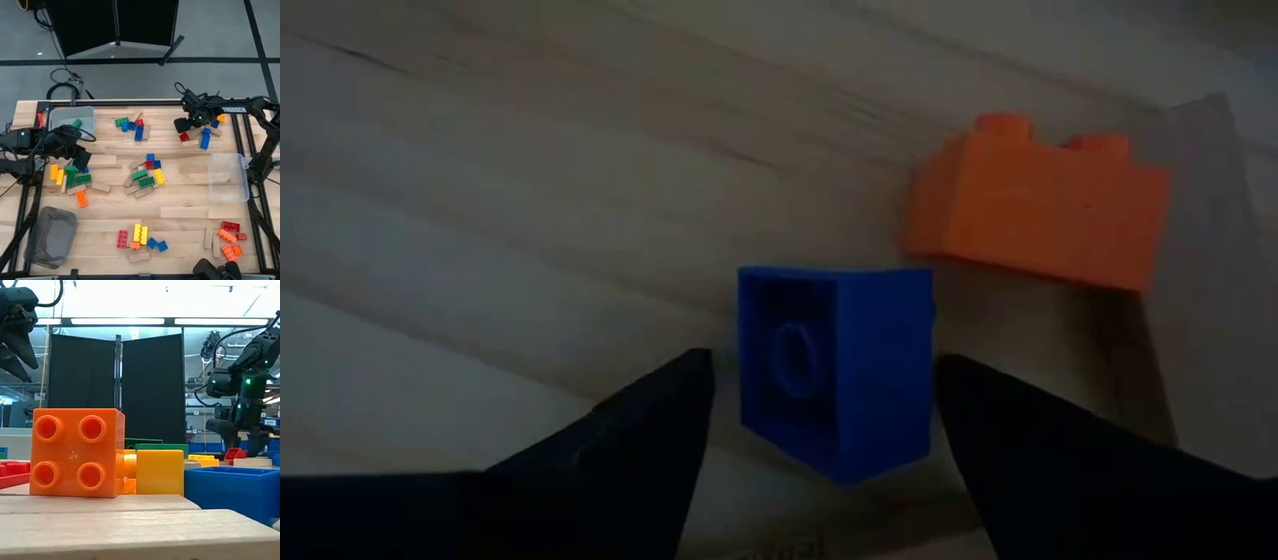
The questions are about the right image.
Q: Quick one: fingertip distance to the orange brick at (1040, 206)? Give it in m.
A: 0.053
